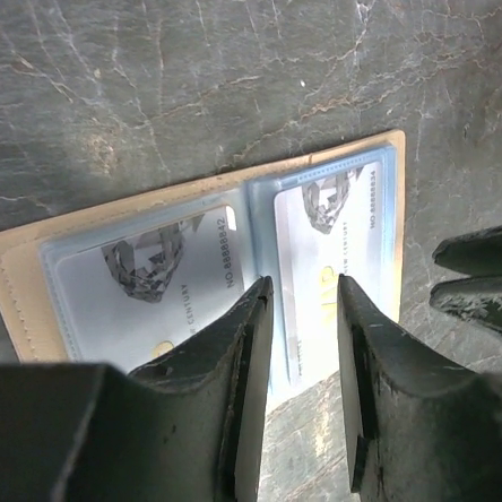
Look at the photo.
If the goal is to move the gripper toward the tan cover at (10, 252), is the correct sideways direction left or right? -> Left
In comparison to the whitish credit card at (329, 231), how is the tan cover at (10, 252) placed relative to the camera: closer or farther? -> Closer
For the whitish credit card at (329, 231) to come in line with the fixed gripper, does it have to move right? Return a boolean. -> False
